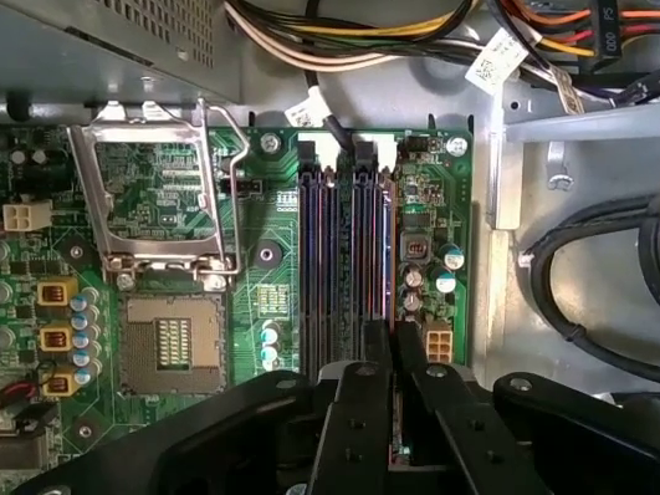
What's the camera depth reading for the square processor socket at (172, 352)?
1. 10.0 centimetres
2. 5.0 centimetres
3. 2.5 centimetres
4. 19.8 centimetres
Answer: 4. 19.8 centimetres
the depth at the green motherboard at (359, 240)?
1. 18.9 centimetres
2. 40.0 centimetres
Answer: 1. 18.9 centimetres
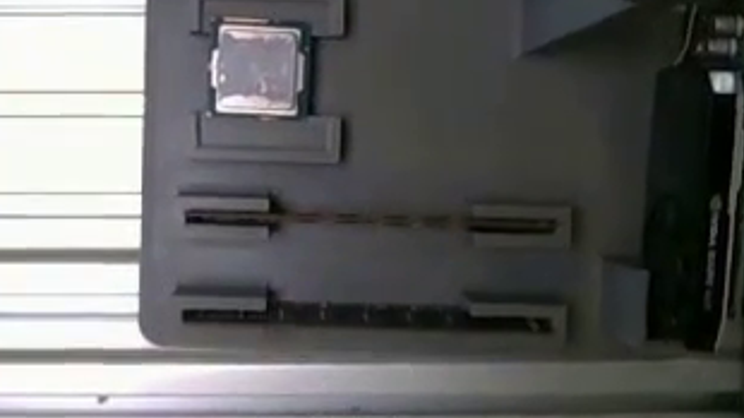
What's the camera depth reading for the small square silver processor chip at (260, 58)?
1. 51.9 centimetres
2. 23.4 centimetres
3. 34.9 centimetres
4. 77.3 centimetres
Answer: 3. 34.9 centimetres
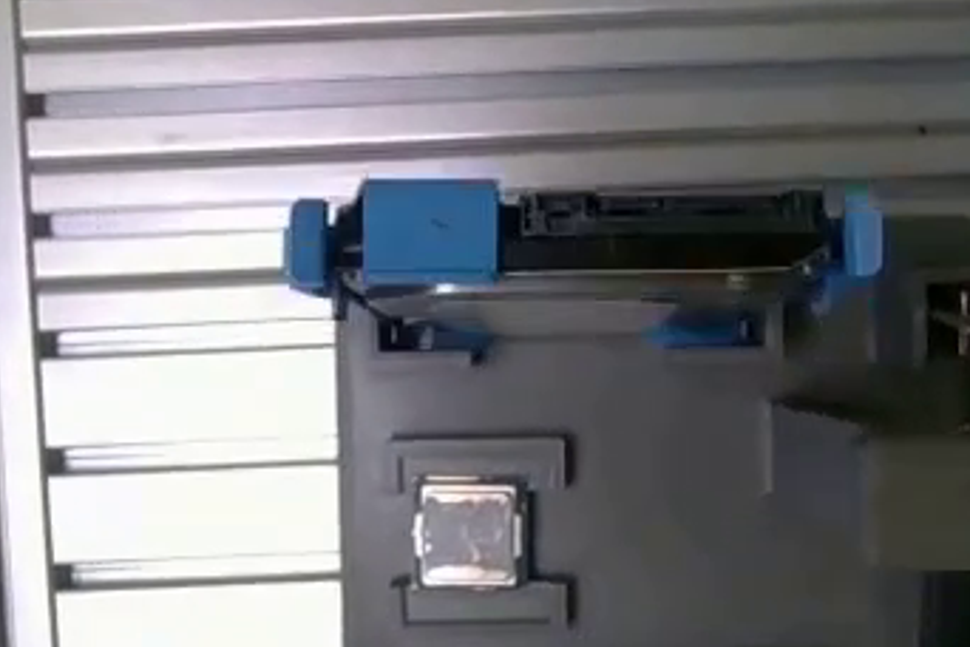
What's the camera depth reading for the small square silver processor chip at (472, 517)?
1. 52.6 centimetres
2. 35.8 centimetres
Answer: 2. 35.8 centimetres
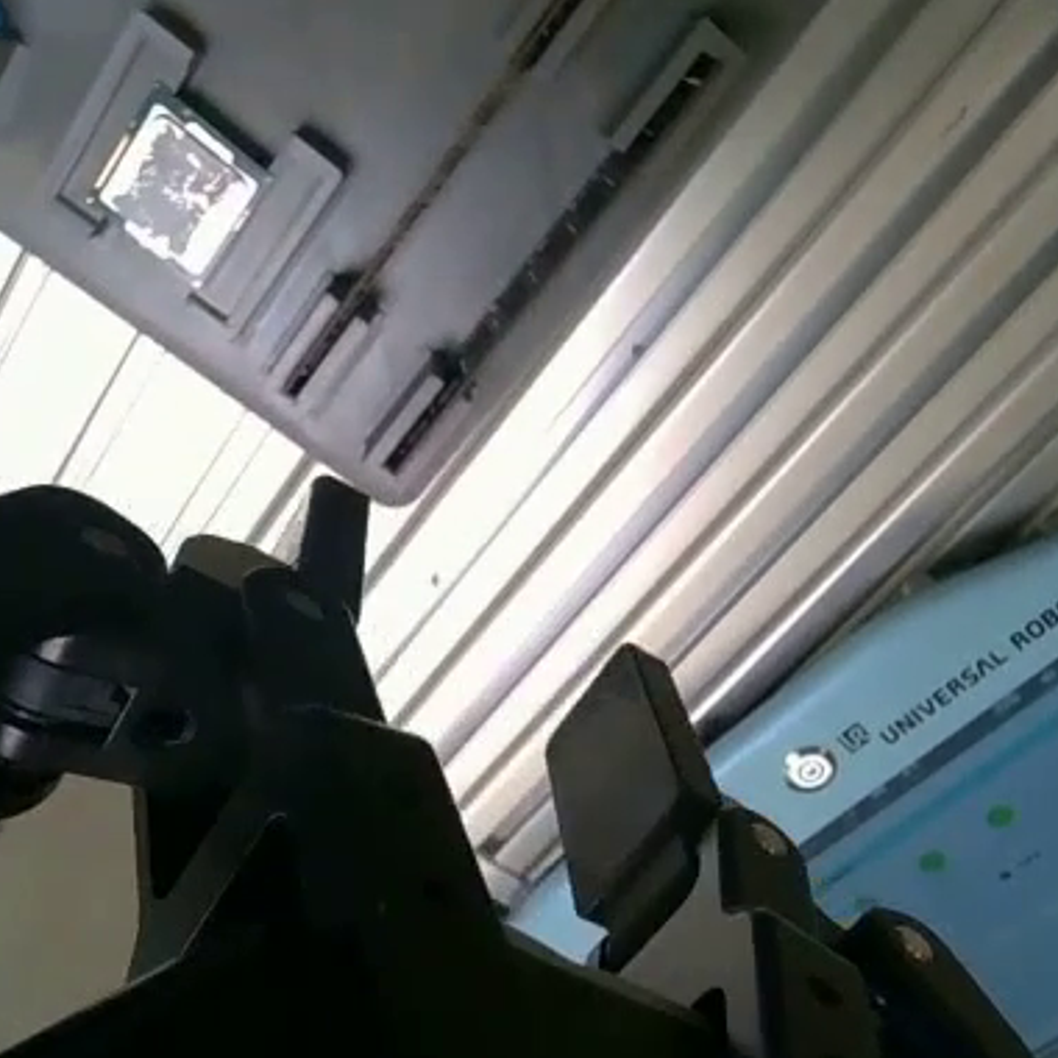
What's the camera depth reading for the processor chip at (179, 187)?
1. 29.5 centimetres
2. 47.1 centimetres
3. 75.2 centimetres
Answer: 1. 29.5 centimetres
